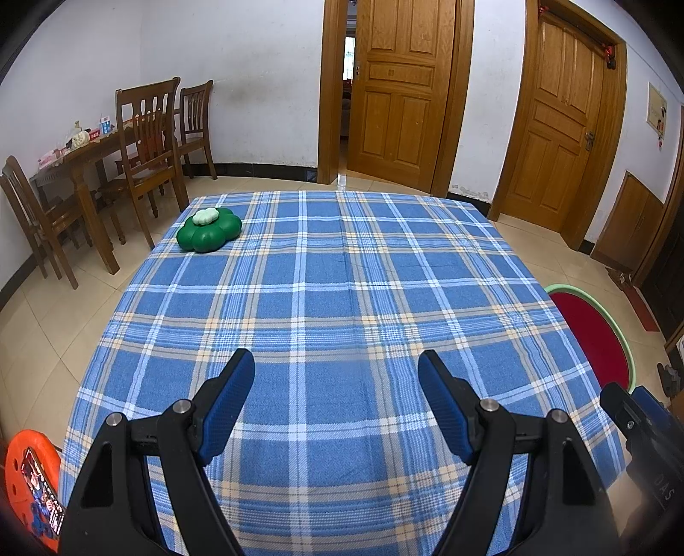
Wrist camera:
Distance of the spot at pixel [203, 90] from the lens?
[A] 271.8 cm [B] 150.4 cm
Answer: B
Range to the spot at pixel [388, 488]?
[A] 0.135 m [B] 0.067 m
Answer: A
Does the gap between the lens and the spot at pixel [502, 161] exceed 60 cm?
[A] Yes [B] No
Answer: A
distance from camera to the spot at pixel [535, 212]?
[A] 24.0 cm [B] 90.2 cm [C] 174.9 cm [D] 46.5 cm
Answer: C
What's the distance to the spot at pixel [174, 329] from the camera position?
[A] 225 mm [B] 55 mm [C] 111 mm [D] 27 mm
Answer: A
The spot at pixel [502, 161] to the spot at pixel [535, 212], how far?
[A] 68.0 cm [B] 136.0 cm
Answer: A
